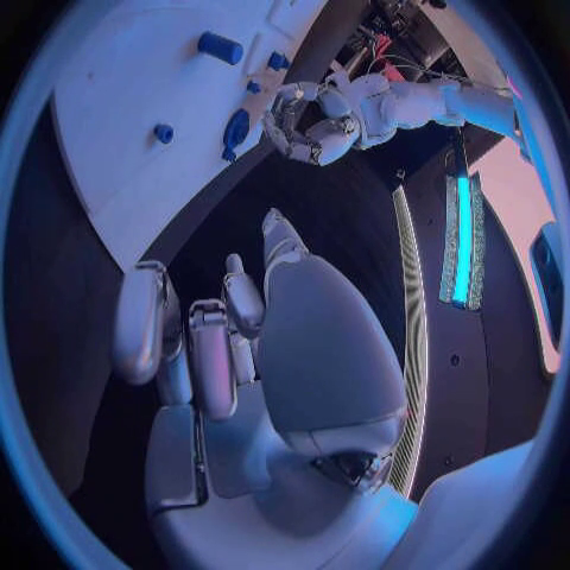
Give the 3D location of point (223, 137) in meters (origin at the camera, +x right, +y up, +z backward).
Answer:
(-0.095, 0.198, -0.214)

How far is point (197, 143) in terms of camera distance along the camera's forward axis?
0.544ft

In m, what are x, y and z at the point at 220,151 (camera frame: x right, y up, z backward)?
(-0.107, 0.190, -0.234)

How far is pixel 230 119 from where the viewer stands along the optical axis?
19.6 centimetres

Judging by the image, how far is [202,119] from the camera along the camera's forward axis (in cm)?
14.3

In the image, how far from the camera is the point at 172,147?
0.130 meters

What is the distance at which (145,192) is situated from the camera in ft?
0.421

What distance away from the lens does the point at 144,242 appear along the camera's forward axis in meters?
0.171

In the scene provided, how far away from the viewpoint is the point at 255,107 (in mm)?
235

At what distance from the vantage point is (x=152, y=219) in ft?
0.546

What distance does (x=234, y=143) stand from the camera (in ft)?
0.775
